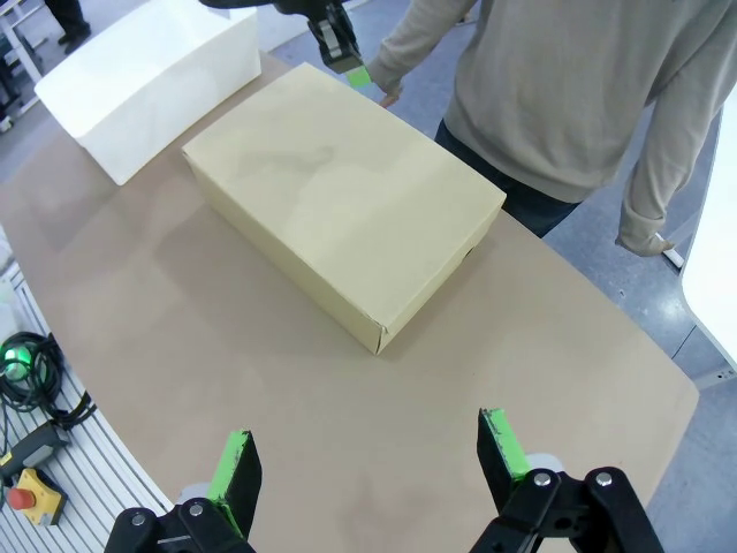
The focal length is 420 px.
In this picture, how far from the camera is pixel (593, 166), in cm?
61.7 cm.
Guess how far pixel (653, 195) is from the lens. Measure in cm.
51.7 cm.
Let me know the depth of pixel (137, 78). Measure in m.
0.660 m.
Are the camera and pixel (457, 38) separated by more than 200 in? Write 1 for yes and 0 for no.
0
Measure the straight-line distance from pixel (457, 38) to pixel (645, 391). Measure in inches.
94.3 in.
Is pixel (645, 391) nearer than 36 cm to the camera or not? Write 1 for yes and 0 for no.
0
